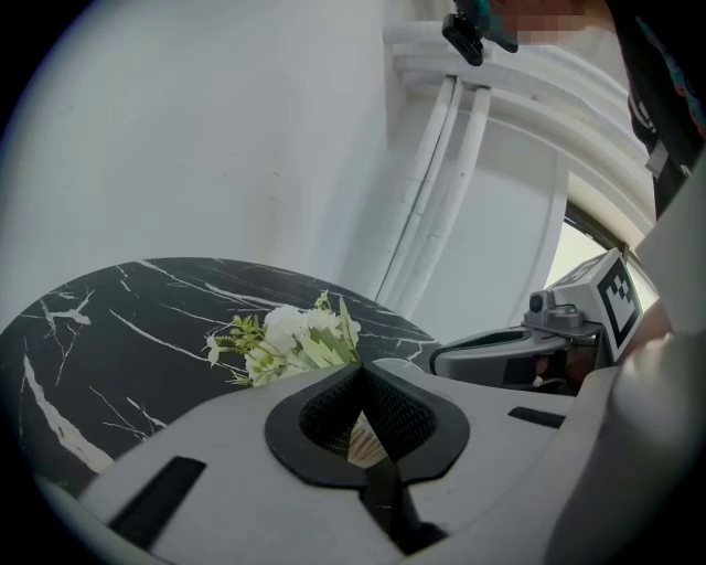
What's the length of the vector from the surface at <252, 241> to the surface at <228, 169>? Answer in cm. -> 22.0 cm
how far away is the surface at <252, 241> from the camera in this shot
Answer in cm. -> 46.9 cm
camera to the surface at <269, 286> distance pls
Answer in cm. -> 36.7 cm
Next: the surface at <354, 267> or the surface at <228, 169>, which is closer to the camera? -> the surface at <228, 169>
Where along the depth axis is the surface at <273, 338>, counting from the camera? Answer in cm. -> 12.9 cm
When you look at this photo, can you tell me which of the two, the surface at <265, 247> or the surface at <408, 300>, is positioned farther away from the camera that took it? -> the surface at <408, 300>
